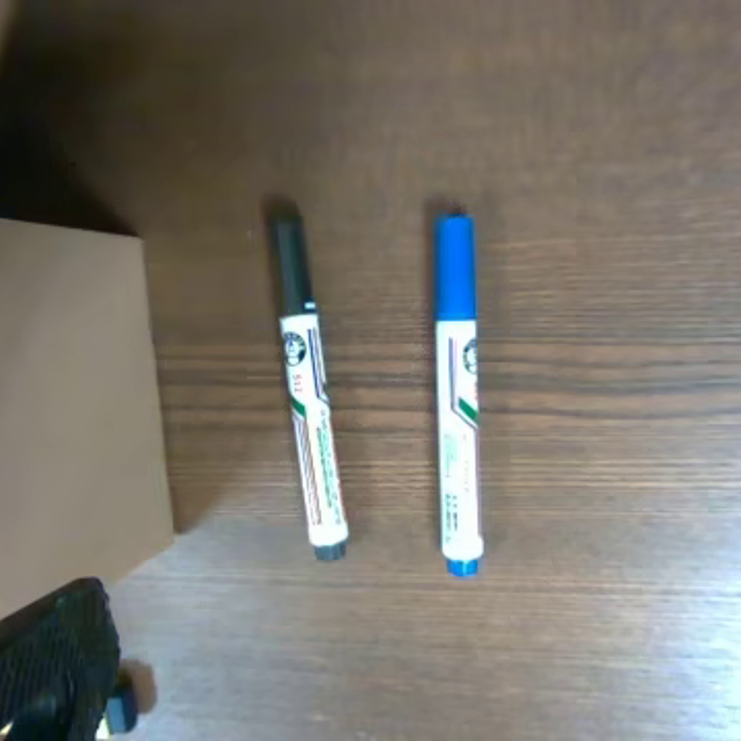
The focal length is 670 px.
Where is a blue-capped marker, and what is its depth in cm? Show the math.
Location: (455, 245)
Endpoints: (453, 212), (462, 575)
Size in the image = sqrt((462 - 453)**2 + (575 - 212)**2) = 363 px
Physical size ~ 14.0 cm
Depth = focal length * physical size / size in the image = 670 * 14.0 / 363 = 25.8 cm
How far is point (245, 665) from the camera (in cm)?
30.1
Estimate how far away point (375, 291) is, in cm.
27.0
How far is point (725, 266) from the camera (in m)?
0.25
